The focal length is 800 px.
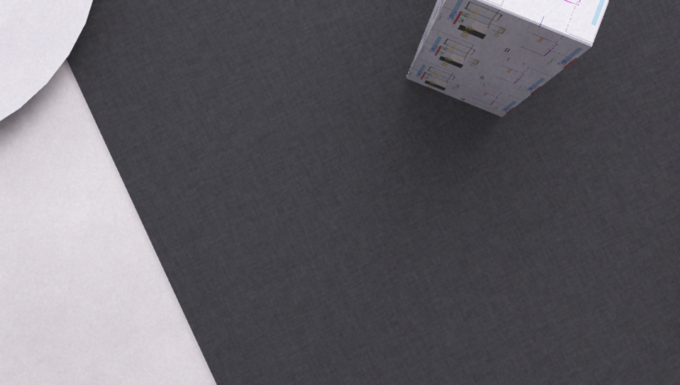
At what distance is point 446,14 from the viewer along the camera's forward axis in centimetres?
37.8

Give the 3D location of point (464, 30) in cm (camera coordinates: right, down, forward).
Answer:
(6.0, -7.8, 38.8)

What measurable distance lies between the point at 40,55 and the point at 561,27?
1.014ft

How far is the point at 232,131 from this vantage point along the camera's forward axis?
0.503 meters

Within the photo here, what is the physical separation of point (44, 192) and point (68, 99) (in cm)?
6.0

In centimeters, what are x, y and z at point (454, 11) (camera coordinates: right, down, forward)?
(5.3, -8.3, 37.1)

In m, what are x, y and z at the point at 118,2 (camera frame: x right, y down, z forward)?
(-0.140, -0.120, 0.508)

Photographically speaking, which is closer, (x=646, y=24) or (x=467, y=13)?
(x=467, y=13)

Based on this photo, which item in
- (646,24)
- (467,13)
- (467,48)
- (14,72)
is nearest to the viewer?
(467,13)

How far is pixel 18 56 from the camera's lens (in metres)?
0.490

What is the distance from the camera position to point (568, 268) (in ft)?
1.651

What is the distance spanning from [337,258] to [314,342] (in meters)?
0.053

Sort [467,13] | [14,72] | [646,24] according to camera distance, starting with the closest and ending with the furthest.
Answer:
[467,13] → [14,72] → [646,24]

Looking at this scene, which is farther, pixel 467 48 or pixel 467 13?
pixel 467 48

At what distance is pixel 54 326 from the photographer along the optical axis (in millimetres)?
490

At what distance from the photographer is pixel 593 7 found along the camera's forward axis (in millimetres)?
349

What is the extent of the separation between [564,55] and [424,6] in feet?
0.537

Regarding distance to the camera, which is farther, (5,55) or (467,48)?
(5,55)

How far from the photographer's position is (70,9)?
0.487 m

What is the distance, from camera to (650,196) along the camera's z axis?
510 mm

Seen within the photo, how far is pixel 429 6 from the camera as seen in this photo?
1.692 feet

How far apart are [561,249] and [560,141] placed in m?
0.069

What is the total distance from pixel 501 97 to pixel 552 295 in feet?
0.425
